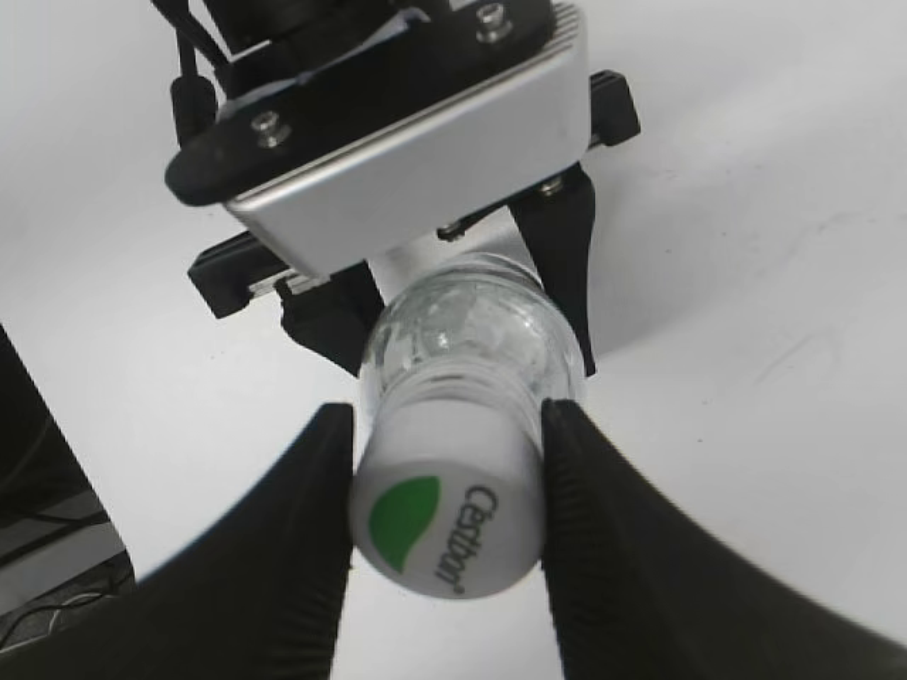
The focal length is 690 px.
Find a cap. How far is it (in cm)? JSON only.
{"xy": [448, 496], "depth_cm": 10.2}
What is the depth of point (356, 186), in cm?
12.5
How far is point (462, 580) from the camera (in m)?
0.105
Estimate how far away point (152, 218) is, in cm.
28.8
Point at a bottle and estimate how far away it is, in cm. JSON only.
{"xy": [461, 531], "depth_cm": 10.2}
